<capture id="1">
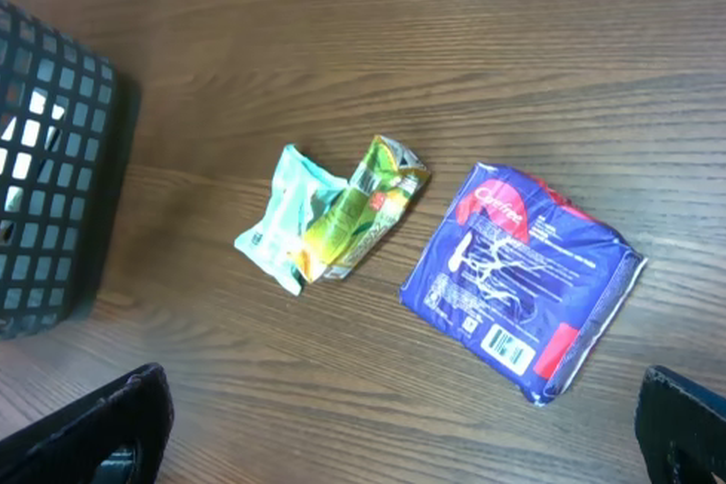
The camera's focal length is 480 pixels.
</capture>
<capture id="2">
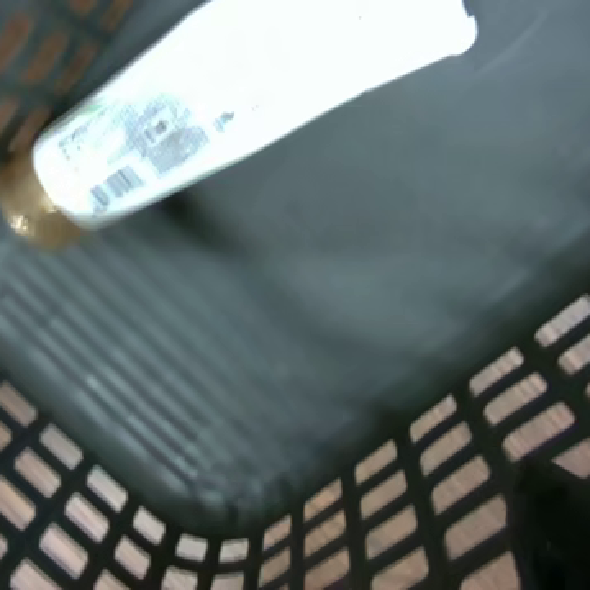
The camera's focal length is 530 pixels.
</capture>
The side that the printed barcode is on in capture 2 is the left.
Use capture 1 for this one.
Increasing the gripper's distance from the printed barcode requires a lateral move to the left.
